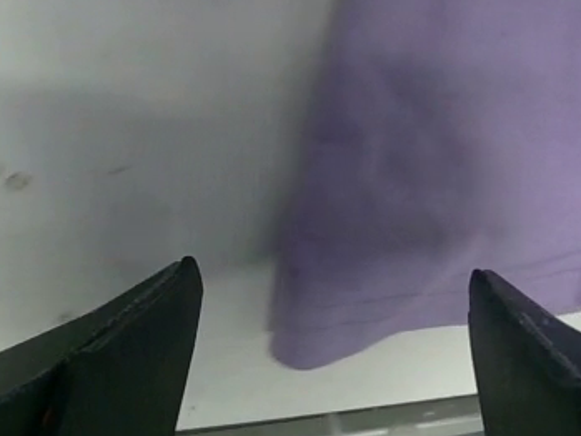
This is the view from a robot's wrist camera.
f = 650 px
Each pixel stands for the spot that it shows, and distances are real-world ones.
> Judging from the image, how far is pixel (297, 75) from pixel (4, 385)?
3.5 inches
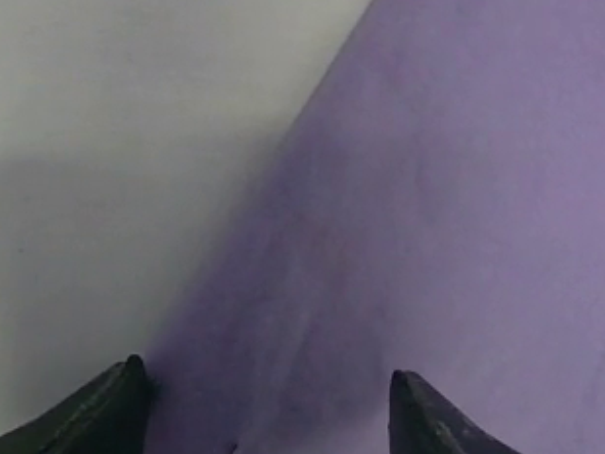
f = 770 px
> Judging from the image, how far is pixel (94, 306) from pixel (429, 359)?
3.3 inches
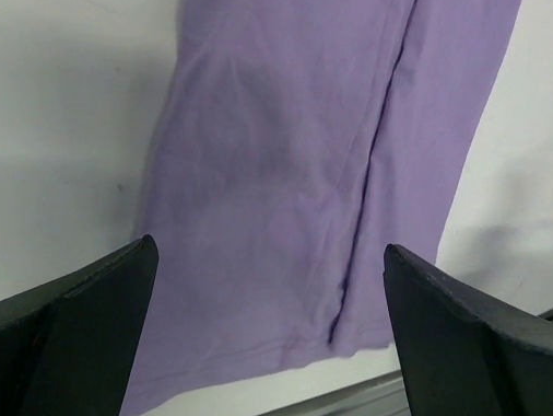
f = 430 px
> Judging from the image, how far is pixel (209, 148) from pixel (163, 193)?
1.2 inches
